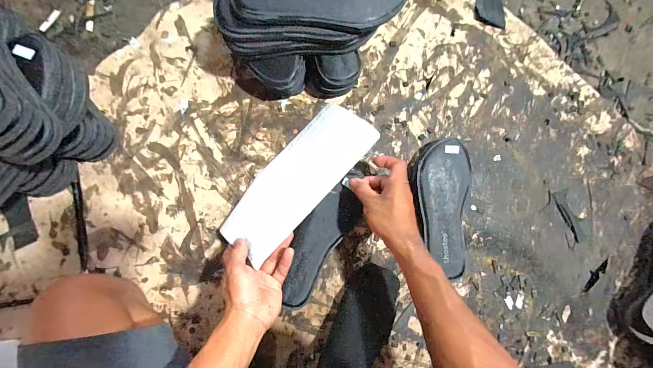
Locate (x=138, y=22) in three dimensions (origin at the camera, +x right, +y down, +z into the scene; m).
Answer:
(-0.325, -0.279, 0.504)

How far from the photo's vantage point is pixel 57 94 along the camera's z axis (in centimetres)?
37.6

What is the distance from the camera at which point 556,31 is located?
573mm

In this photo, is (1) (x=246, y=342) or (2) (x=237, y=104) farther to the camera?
(2) (x=237, y=104)

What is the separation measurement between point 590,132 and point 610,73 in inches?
5.33

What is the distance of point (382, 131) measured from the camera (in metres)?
0.530

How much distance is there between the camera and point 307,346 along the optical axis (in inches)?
19.46

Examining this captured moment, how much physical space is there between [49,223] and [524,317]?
0.831m

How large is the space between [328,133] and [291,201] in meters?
0.133

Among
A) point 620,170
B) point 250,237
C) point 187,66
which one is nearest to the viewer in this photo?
point 250,237

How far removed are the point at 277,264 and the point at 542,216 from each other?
1.617 ft

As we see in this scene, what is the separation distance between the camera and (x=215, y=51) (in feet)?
1.659

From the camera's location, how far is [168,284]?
1.595ft

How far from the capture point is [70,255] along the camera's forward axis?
0.478 meters

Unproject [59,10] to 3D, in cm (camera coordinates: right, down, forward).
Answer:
(-44.6, -29.1, 49.0)

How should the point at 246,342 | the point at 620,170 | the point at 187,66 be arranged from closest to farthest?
the point at 246,342 → the point at 187,66 → the point at 620,170

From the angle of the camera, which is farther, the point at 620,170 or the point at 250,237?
the point at 620,170

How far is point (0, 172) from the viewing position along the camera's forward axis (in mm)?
370

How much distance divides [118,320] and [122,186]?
0.210m

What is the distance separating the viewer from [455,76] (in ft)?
1.777

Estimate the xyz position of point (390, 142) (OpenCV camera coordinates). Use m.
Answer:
(0.117, -0.076, 0.527)

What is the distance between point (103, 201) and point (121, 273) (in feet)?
0.396

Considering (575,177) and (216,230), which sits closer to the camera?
(216,230)
